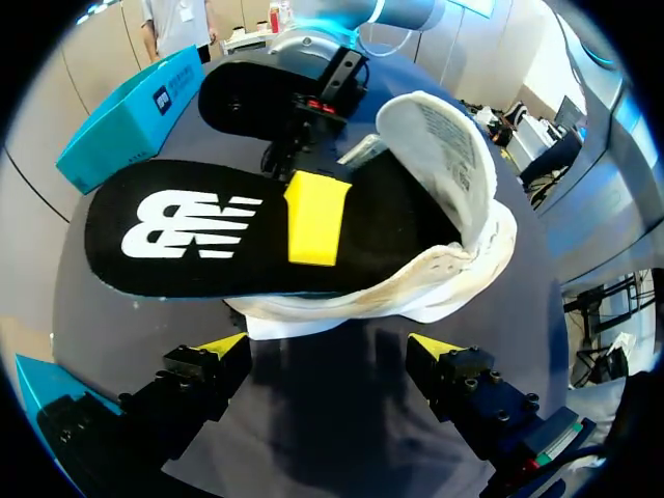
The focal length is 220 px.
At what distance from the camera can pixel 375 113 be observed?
31.0 cm

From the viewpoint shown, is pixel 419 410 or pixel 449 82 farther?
pixel 449 82

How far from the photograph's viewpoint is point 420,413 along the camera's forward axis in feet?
0.496

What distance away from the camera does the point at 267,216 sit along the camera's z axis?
8.7cm

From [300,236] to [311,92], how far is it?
99 millimetres

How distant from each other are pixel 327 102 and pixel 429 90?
0.467 m

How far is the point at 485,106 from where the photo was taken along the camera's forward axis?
1.658 m

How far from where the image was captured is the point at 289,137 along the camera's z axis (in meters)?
0.129

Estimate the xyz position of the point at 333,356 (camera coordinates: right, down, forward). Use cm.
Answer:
(0.3, 8.8, 17.4)

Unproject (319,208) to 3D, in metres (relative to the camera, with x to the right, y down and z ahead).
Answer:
(-0.005, -0.019, 0.090)

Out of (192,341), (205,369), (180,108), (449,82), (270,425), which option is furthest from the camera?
(449,82)

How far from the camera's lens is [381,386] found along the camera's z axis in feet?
0.536

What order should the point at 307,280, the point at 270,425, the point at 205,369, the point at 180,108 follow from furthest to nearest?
the point at 180,108
the point at 270,425
the point at 307,280
the point at 205,369

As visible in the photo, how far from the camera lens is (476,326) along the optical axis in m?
0.182

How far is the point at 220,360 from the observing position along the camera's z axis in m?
0.074

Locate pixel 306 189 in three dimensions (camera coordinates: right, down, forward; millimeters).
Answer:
(-10, -26, 87)

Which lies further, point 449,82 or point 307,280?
point 449,82

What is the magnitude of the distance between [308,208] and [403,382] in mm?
171

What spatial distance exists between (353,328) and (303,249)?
0.121 metres

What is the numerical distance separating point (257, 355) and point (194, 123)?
41.6 cm

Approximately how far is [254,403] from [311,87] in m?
0.249

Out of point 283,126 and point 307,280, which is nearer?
point 307,280

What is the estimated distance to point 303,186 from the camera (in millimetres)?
86
